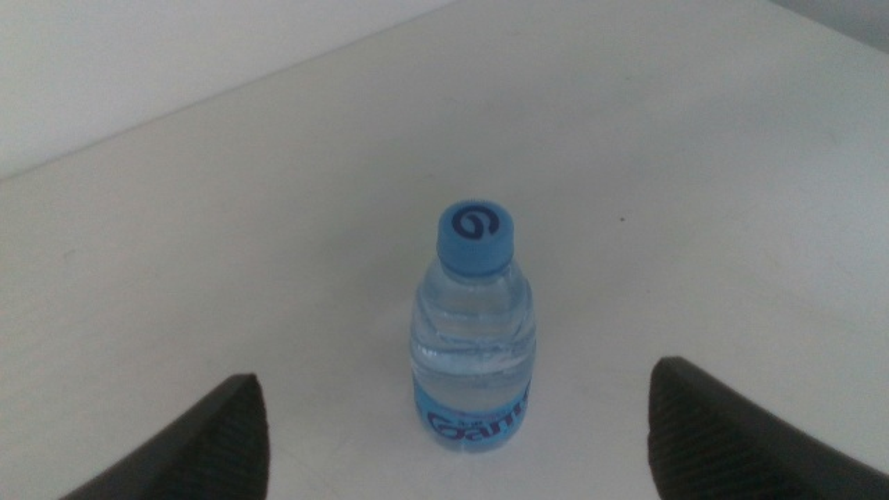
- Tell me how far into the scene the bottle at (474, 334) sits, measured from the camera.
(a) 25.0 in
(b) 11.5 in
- b
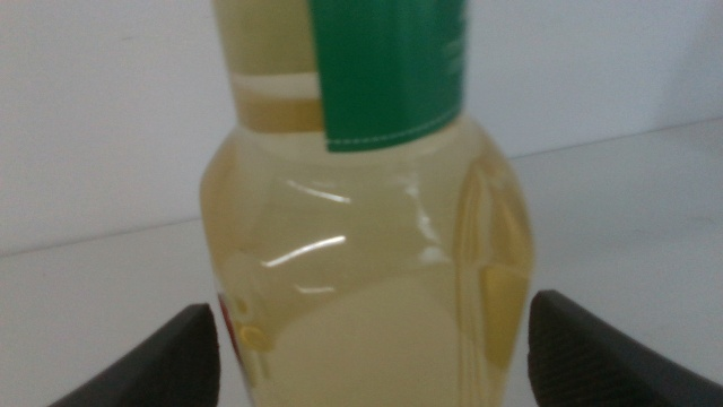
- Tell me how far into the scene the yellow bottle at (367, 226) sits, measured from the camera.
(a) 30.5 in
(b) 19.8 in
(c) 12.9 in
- c
